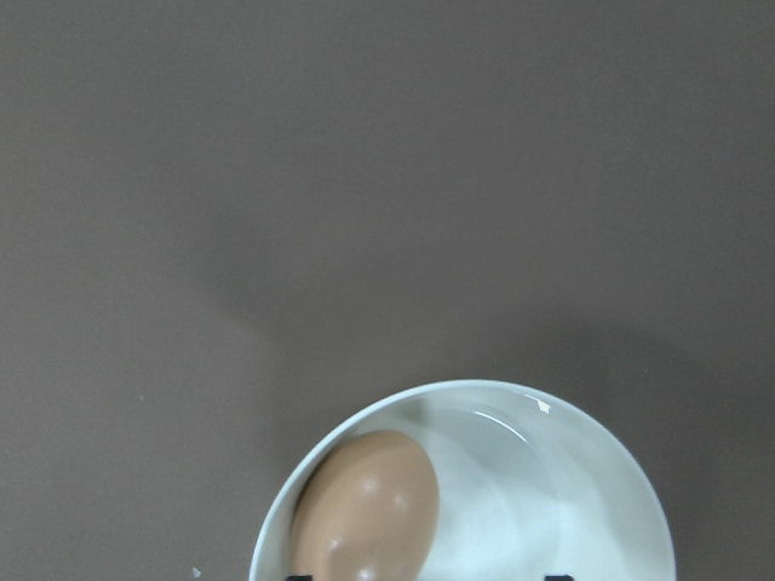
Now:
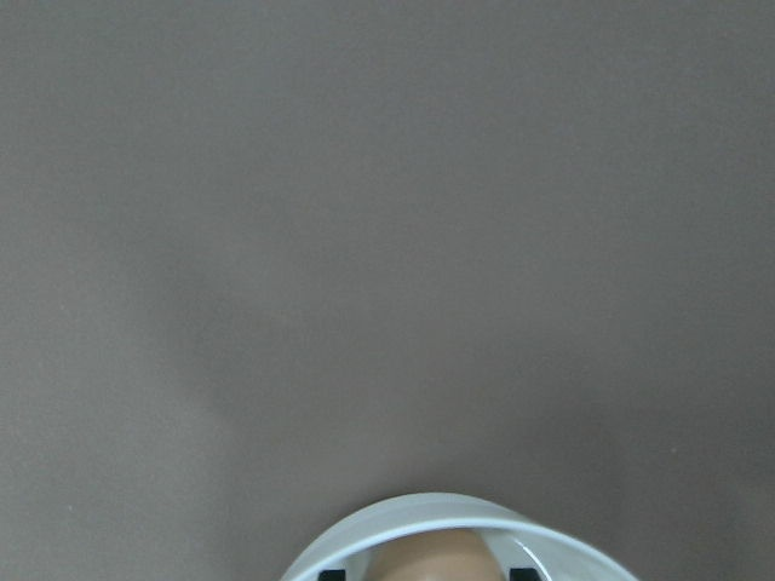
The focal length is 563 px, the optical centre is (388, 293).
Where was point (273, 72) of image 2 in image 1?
[320, 47]
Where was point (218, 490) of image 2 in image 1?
[264, 388]
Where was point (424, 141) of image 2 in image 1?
[441, 106]
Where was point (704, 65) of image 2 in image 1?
[673, 52]
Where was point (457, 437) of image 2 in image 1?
[463, 352]
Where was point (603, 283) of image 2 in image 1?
[587, 228]
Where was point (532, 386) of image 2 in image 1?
[526, 312]
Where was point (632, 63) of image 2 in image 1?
[614, 48]
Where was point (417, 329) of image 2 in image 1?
[431, 261]
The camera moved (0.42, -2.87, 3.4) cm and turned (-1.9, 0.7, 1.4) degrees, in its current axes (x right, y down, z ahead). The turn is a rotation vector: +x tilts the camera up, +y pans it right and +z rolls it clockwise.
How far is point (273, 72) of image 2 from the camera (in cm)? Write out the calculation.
Match in image 1: (320, 47)
Lens distortion: small
Without the rotation = (320, 47) rotated by (1.9, -0.7, -1.4) degrees = (306, 26)
Parallax in y = 26 - 72 = -46 px
Pixels from centre = 26 - 293 = -267 px
Depth = (focal length × move down - pixels from centre × move ahead) / parallax = (563 × (-2.87) - (-267) × 3.4) / (-46) = (-1615.81 - (-907.8)) / (-46) = -708.01 / (-46) = 15.4 cm
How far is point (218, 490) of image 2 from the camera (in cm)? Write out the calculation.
Match in image 1: (264, 388)
Lens distortion: small
Without the rotation = (264, 388) rotated by (1.9, -0.7, -1.4) degrees = (260, 372)
Parallax in y = 372 - 490 = -118 px
Pixels from centre = 372 - 293 = 79 px
Depth = (focal length × move down - pixels from centre × move ahead) / parallax = (563 × (-2.87) - 79 × 3.4) / (-118) = (-1615.81 - 268.6) / (-118) = -1884.41 / (-118) = 16.0 cm
